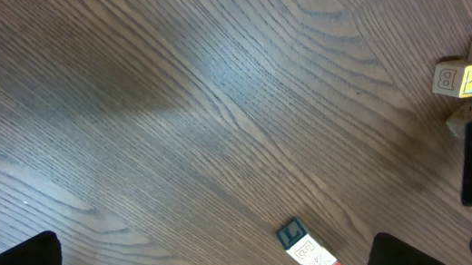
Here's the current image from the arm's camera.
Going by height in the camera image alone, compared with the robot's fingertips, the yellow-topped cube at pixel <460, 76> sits higher.
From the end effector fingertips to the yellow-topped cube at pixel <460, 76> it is 30.4 cm.
